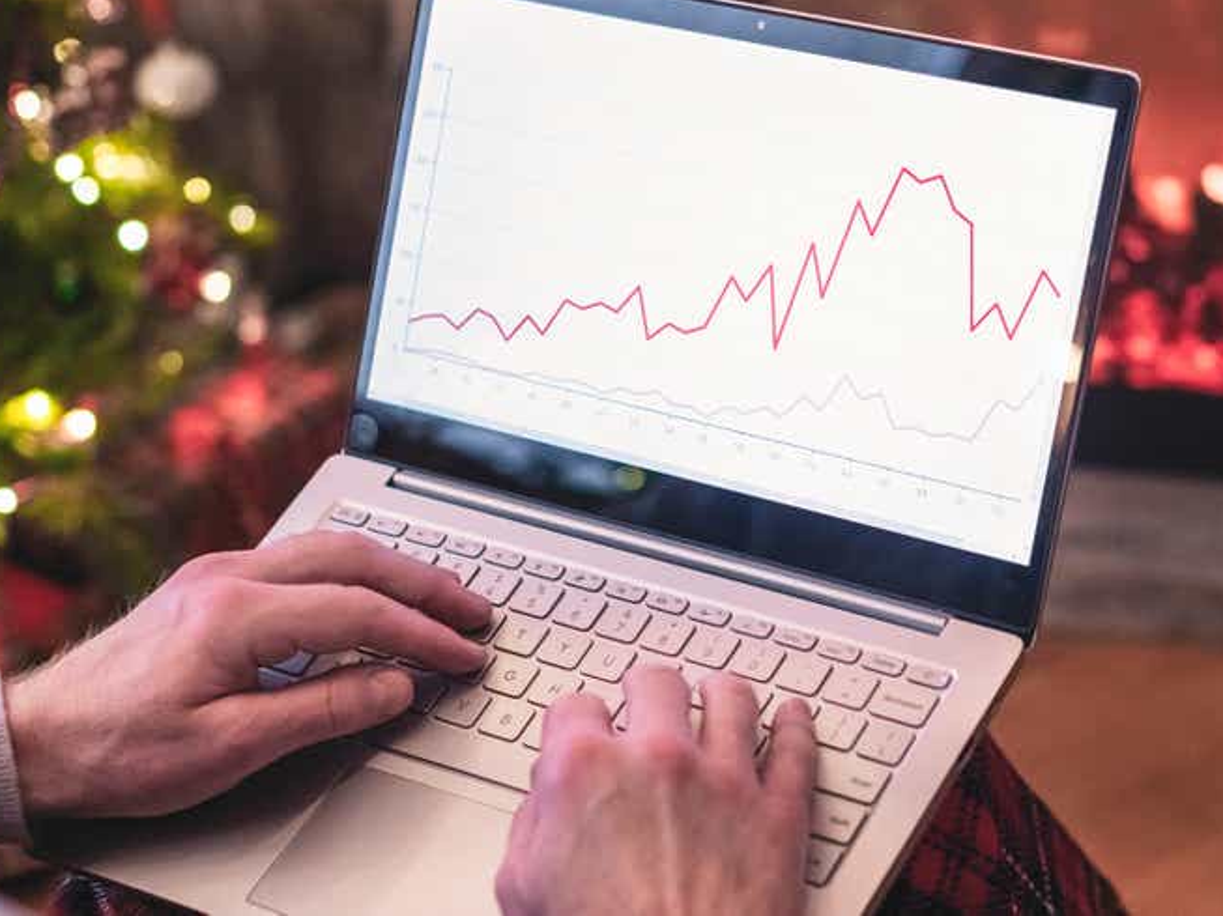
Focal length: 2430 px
For the tree ornament located at x=176, y=81, the width is 0.06 metres.
Along its longest axis, the laptop hinge located at x=676, y=550 measures 0.24 metres.
The actual length of the laptop keyboard located at x=621, y=634 is close to 0.26 metres.
Of the keyboard key located at x=457, y=750 and the tree ornament located at x=176, y=81, the one sitting further away is the tree ornament.
